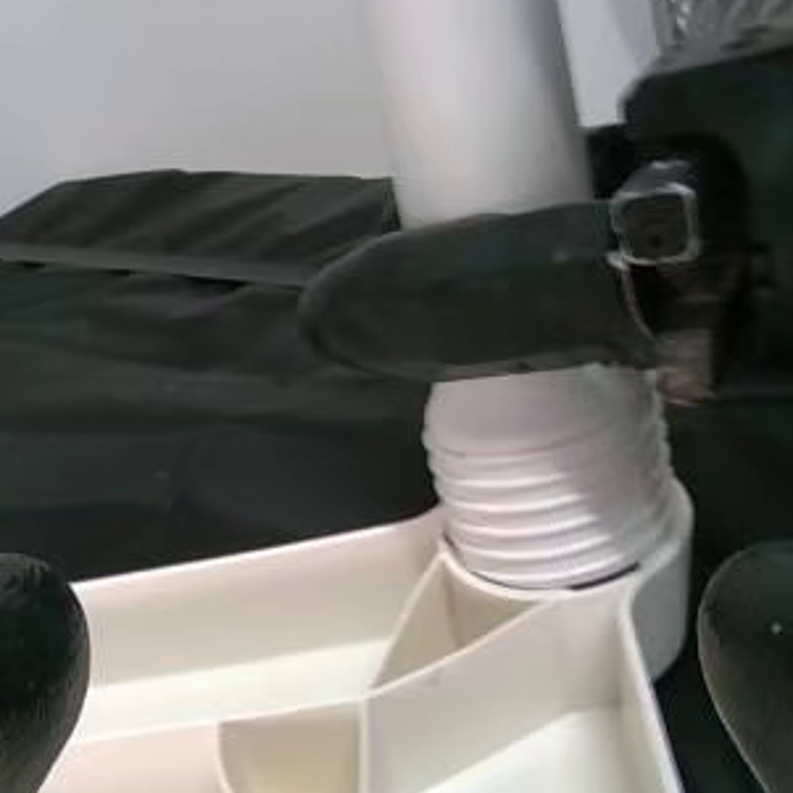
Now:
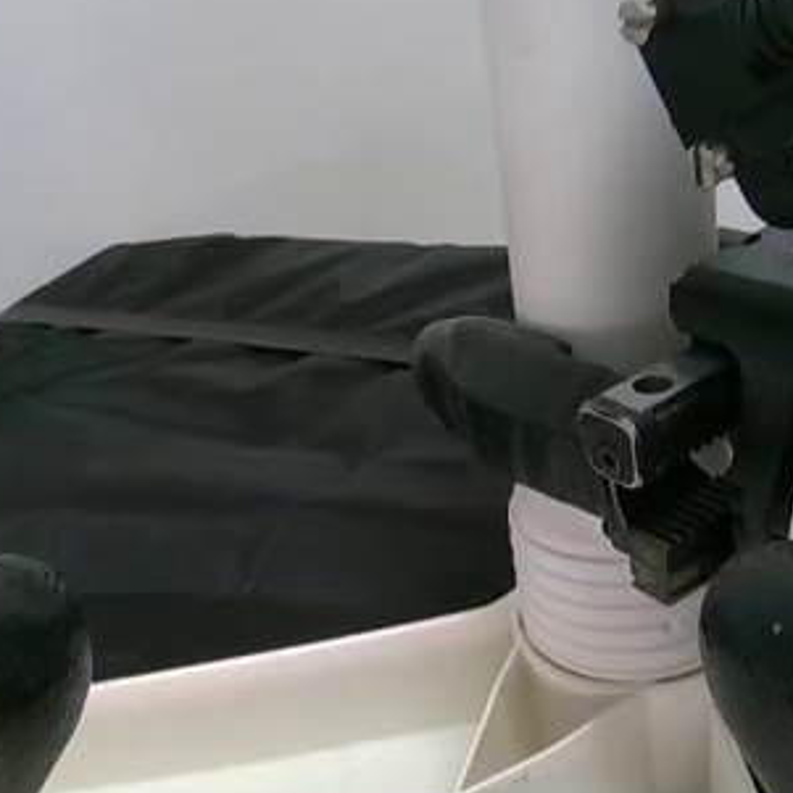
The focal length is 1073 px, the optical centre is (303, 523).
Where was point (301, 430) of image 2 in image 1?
[238, 356]
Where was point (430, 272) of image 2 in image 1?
[372, 203]
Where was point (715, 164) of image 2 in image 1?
moved
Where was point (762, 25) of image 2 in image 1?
moved
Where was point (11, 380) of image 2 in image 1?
out of view
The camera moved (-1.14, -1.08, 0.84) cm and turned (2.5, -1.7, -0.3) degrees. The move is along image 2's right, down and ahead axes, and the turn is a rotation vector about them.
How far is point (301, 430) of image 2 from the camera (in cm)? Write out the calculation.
Same point in image 1: (238, 356)
Lens distortion: small
Without the rotation = (238, 356) rotated by (-2.5, 1.7, 0.3) degrees = (271, 404)
Parallax in x = 271 - 301 = -30 px
Pixels from centre = 271 - 303 = -32 px
Depth = (focal length * move right - pixels from centre * move ahead) / parallax = (1073 * (-1.14) - (-32) * 0.84) / (-30) = (-1223.22 - (-26.88)) / (-30) = -1196.34 / (-30) = 39.9 cm
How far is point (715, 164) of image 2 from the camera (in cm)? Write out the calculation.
Same point in image 1: it moved, so can't triangulate
Depth: about 13.4 cm
